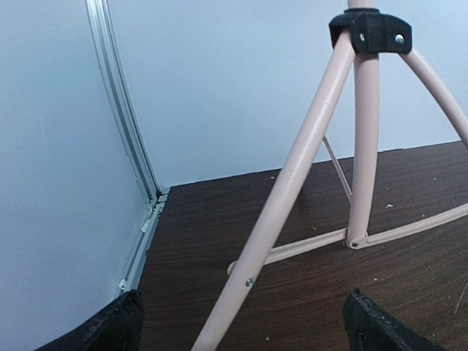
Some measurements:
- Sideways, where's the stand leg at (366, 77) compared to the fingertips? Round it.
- right: 8 cm
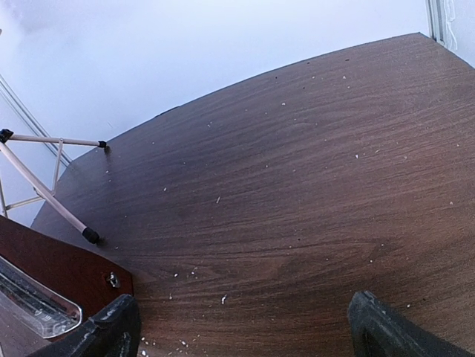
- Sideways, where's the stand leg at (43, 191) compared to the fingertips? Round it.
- left: 34 cm
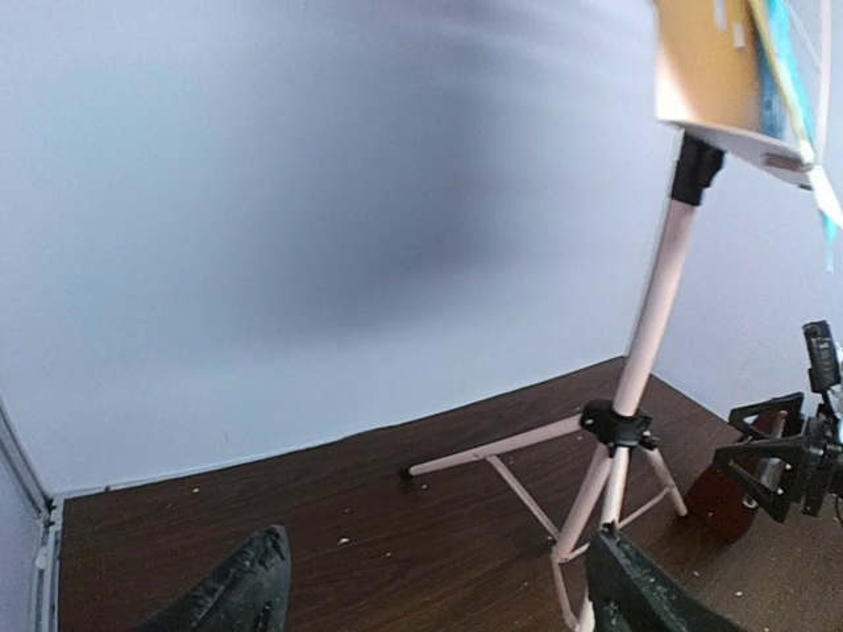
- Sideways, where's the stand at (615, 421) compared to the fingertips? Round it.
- right: 14 cm
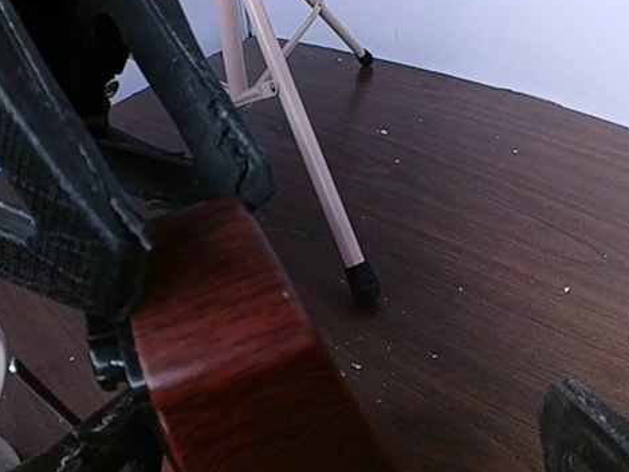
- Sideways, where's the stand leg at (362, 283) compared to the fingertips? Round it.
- right: 1 cm
